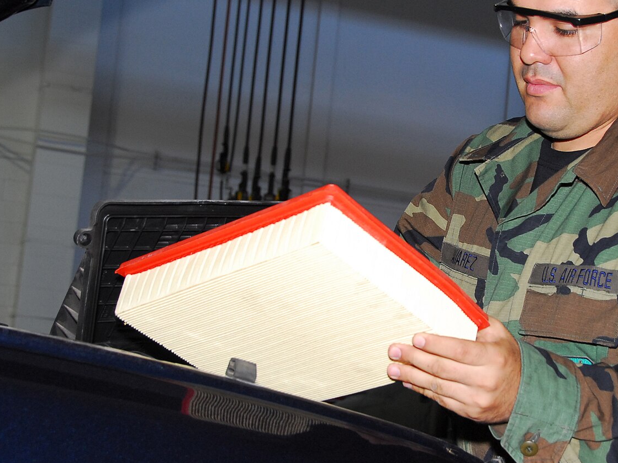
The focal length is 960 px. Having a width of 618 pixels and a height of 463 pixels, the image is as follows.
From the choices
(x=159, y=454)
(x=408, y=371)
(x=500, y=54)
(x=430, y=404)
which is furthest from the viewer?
(x=500, y=54)

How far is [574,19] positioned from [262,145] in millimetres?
5346

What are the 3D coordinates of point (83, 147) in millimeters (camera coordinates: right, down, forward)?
(-1576, -592, 6939)

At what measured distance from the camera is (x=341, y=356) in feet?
3.40

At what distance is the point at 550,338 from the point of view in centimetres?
144

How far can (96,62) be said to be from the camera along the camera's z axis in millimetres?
7177

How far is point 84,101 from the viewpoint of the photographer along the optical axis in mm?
6931

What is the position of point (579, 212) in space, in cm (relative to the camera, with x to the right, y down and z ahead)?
(43, -3, 152)

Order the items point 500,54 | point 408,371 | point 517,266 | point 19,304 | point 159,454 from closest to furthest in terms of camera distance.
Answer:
point 159,454
point 408,371
point 517,266
point 19,304
point 500,54

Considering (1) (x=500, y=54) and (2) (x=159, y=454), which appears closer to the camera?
(2) (x=159, y=454)

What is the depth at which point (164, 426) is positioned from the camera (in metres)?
0.79

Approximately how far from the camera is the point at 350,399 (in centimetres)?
342

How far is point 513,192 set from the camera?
1.68 meters

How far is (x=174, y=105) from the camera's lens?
735 cm

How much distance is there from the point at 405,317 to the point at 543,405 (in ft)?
0.98

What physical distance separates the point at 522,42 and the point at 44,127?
5.74 m

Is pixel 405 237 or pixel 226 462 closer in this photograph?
pixel 226 462

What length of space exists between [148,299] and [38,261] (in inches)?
239

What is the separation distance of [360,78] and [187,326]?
22.4ft

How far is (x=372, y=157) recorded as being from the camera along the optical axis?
7744 millimetres

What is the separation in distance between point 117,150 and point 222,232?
21.4 feet

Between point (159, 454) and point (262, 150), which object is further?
point (262, 150)

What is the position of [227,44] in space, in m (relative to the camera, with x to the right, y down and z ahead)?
(-0.60, -1.38, 7.15)
